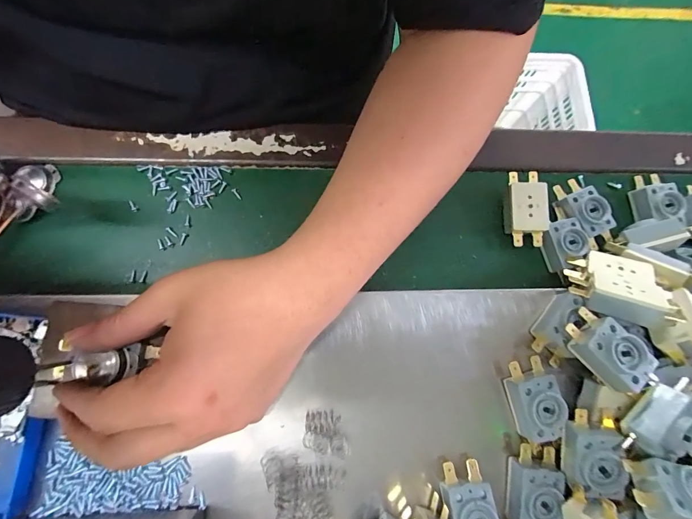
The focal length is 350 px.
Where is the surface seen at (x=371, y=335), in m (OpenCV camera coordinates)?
(0.017, 0.050, 0.236)

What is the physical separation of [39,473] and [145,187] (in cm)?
19.3

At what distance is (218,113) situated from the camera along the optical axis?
0.865 feet

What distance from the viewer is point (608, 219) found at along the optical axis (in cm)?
27.2

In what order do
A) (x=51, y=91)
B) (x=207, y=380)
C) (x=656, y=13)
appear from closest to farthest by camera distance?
(x=207, y=380)
(x=656, y=13)
(x=51, y=91)

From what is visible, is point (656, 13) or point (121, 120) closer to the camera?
point (656, 13)

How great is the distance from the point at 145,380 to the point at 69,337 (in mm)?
62

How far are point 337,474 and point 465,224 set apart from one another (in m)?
0.203

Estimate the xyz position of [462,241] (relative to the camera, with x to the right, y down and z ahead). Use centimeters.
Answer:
(9.3, -1.5, 28.6)

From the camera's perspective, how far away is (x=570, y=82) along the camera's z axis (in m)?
0.950

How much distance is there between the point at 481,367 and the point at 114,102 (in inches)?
12.22

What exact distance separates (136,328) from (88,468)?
102 millimetres

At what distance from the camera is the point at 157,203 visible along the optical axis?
0.863 feet

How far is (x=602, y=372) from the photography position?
209 millimetres

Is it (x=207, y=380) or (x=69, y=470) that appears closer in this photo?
(x=207, y=380)

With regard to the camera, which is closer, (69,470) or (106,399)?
(106,399)

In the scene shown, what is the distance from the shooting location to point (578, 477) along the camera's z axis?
211 mm

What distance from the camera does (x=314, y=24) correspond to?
232mm

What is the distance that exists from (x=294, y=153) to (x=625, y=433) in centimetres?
28.1

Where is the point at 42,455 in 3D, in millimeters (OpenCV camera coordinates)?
(-180, 116, 205)

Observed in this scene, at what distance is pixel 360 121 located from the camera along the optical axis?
25.2cm

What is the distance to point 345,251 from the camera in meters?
0.193

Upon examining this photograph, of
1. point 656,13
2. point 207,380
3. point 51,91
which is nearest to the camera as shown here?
point 207,380
